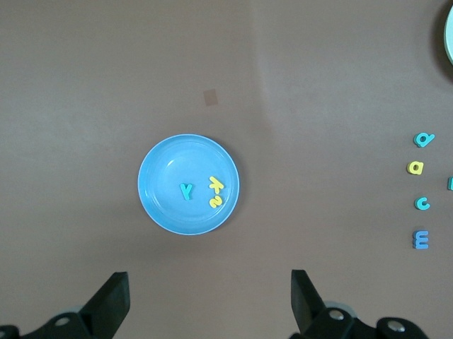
Tell me whether the blue plate at [187, 173] is above or below the gripper axis in the wrist view, and how far. Report lengths in centimeters. No need to be exact.
Answer: up: 3 cm
How far ahead of the fingertips, in the direction they point, is the blue plate at [187, 173] (centimeters)? No need to be exact.
Answer: 39 cm
am i left of the blue plate at [187, 173]
Reply YES or NO.
Answer: NO
